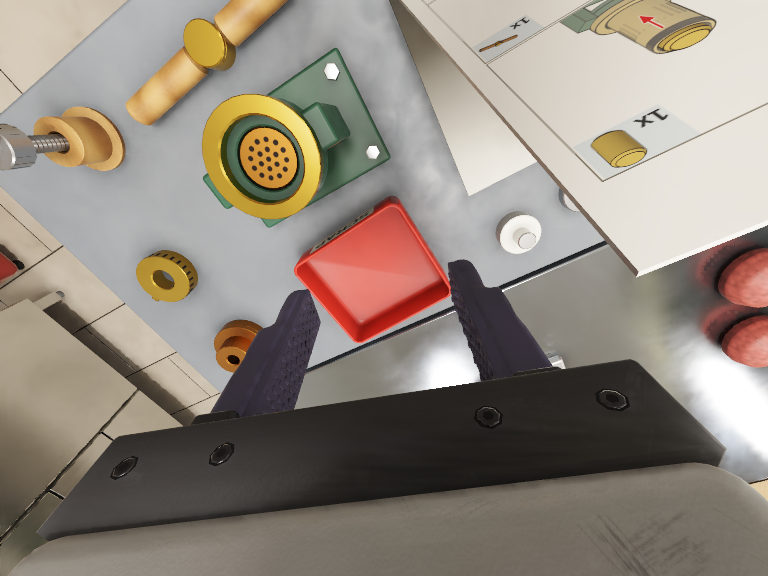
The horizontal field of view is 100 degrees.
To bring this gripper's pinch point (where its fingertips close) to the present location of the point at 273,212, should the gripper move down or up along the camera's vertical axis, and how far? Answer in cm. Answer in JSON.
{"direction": "up", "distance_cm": 5.8}

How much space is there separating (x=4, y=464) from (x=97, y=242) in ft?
4.131

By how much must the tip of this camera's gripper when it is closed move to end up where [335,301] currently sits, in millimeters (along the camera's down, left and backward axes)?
(13, 56, -229)

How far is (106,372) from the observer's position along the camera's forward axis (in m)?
1.386

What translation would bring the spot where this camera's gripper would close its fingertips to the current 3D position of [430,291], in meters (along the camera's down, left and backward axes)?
(0.001, -0.056, -0.220)

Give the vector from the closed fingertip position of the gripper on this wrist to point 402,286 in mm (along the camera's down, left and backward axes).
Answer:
(-4, -23, -228)

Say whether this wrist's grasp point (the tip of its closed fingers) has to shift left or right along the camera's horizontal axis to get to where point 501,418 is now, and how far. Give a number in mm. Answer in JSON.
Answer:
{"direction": "right", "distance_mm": 22}

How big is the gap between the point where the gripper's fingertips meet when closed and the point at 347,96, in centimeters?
21.9

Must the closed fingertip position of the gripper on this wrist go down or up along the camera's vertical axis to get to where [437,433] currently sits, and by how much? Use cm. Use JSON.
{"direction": "down", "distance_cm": 2.3}

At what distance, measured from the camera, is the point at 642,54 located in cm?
11.2

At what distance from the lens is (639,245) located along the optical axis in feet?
0.279

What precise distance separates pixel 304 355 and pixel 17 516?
5.134ft

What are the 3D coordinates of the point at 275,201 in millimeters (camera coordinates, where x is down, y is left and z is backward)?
(-64, 80, -236)

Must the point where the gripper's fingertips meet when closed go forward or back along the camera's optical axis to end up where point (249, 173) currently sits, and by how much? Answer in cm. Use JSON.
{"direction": "forward", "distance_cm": 8.0}

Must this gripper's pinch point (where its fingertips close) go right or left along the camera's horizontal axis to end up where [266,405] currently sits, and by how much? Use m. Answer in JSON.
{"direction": "left", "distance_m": 0.033}

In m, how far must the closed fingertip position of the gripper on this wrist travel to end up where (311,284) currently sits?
0.212

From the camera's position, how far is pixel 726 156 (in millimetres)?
86

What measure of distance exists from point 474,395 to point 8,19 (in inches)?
66.03

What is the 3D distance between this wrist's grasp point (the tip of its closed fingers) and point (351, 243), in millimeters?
212

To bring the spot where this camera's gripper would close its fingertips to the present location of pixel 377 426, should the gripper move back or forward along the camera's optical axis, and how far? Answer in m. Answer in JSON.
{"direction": "back", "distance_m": 0.093}
